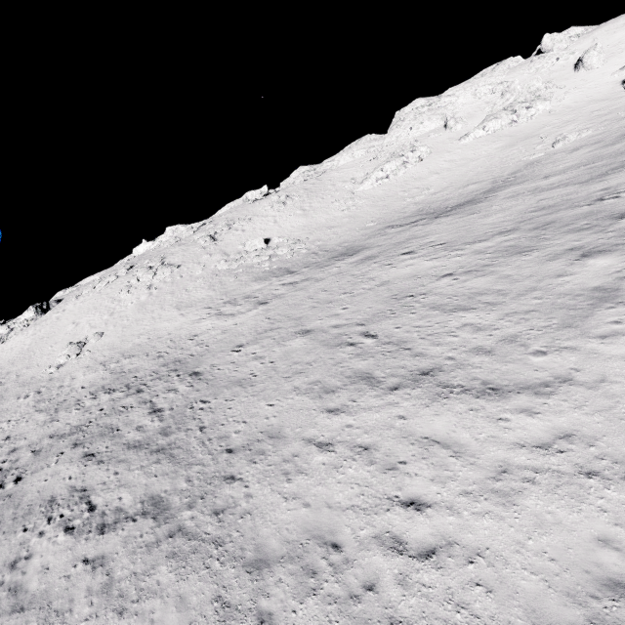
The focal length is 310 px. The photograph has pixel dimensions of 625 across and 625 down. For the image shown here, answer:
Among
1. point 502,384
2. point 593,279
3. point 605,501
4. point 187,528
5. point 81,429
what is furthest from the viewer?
point 81,429

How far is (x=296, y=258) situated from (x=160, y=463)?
24.2 metres

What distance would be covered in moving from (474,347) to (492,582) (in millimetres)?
7478

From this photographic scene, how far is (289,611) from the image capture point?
662cm

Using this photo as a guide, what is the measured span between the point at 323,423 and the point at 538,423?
20.8 ft

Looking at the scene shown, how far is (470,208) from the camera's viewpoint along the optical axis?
2686 cm

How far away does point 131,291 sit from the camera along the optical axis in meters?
37.4

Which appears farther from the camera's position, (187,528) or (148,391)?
(148,391)

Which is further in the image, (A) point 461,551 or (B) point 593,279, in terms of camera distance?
(B) point 593,279

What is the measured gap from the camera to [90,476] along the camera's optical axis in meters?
12.5

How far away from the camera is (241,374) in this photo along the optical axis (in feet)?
51.5

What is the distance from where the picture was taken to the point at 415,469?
27.9ft

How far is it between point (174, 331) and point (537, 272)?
25.5 meters

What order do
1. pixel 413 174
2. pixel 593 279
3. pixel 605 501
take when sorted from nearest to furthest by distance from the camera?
pixel 605 501, pixel 593 279, pixel 413 174

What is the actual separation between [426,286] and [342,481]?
1150 cm

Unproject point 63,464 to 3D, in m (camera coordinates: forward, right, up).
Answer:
(14.02, -11.15, -6.81)

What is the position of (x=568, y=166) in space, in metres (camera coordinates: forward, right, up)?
(26.73, 21.93, 12.49)

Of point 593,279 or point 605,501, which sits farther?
point 593,279

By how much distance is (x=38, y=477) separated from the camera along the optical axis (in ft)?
45.4

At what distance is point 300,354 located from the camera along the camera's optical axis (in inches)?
607

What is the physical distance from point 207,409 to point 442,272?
14.2 m

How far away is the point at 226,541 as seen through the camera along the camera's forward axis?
839 cm

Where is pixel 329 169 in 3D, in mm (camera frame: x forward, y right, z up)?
(58125, 3179, 26610)
